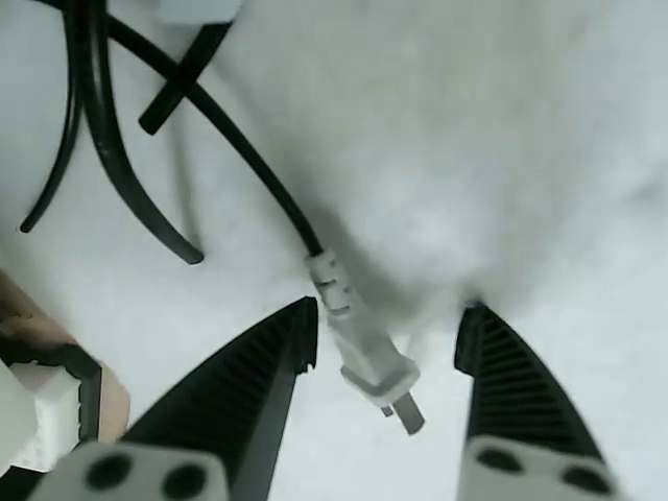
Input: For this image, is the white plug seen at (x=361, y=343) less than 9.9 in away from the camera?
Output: Yes.
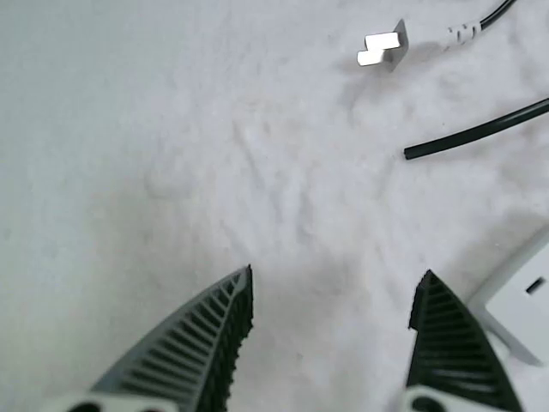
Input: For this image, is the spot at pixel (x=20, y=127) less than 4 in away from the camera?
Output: No.
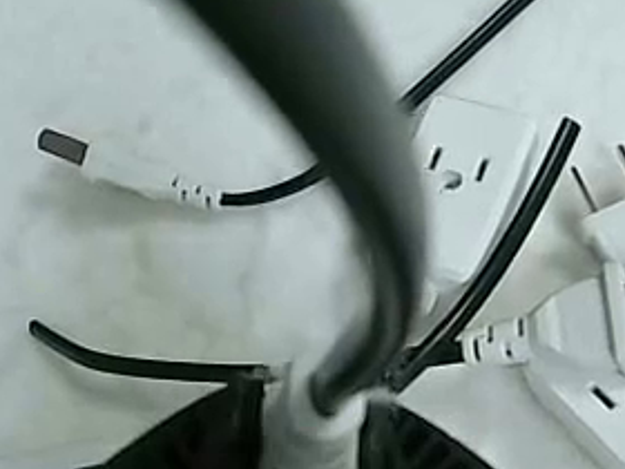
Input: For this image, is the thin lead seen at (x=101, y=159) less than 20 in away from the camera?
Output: Yes.
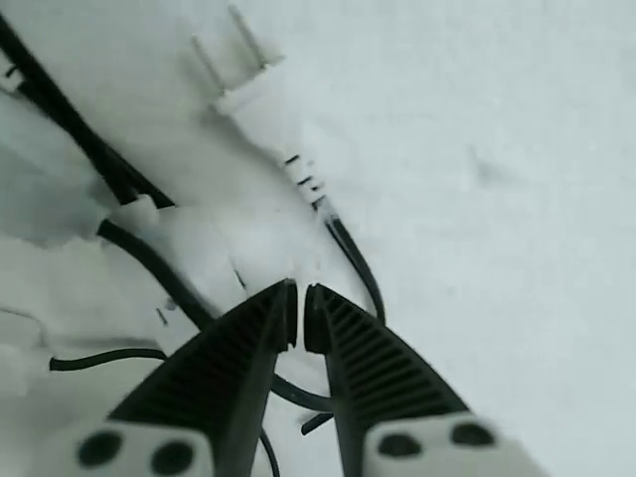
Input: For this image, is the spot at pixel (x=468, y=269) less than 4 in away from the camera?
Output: No.
